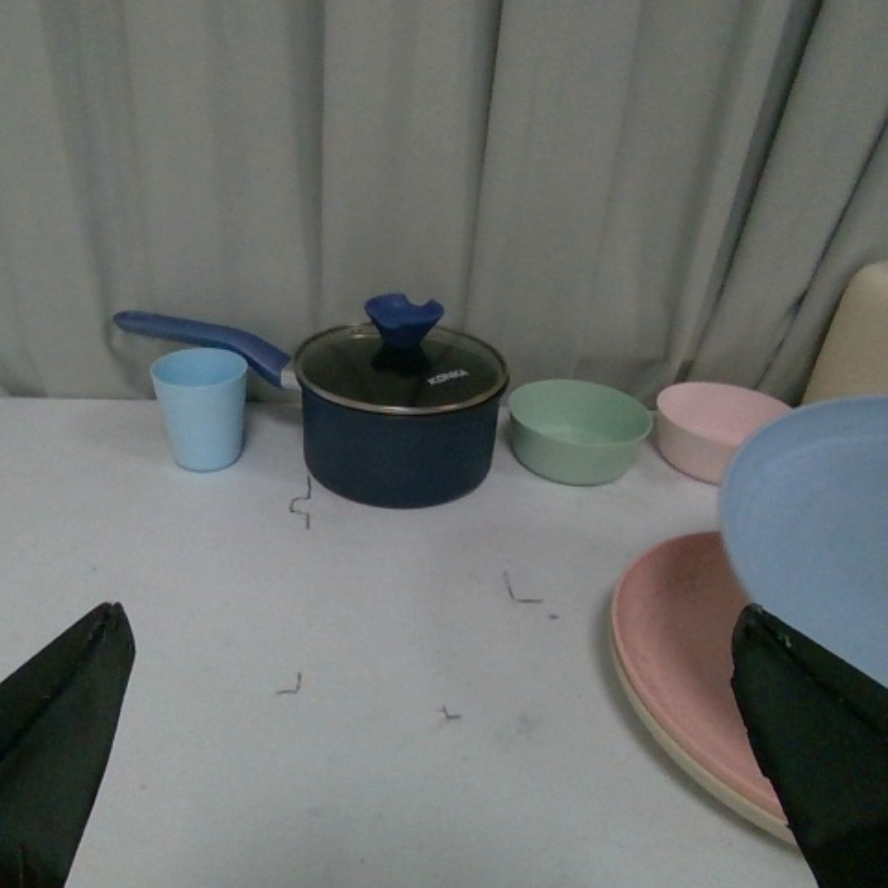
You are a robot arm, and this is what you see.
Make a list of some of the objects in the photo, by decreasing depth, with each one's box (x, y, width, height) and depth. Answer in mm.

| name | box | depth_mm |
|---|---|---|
| pink bowl | [657, 381, 135, 104] | 682 |
| green bowl | [509, 379, 144, 108] | 681 |
| light blue cup | [150, 348, 98, 124] | 573 |
| dark blue saucepan | [113, 294, 396, 215] | 522 |
| pink plate | [610, 533, 184, 309] | 459 |

